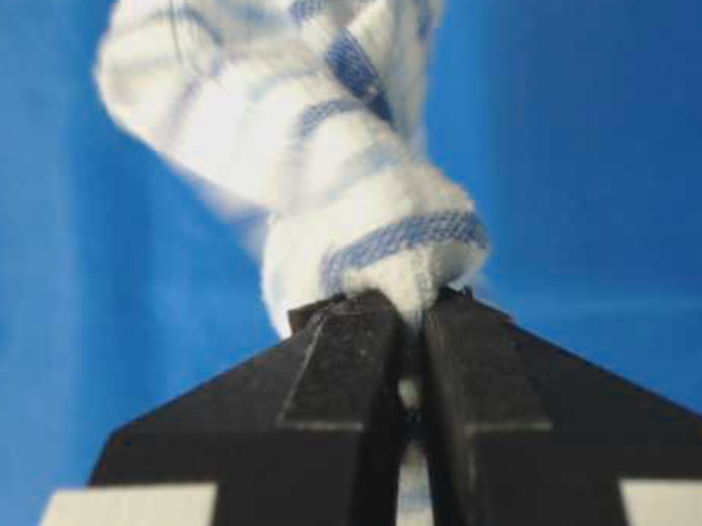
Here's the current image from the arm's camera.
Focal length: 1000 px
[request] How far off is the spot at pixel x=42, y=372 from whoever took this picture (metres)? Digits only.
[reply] 0.380
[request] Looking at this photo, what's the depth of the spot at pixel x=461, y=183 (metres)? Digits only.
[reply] 0.398
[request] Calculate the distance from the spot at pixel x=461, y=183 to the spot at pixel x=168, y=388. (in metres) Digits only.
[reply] 0.139
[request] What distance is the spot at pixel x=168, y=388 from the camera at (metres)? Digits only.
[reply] 0.383
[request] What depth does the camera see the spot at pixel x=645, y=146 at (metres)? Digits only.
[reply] 0.404
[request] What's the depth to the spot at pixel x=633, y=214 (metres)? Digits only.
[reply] 0.401
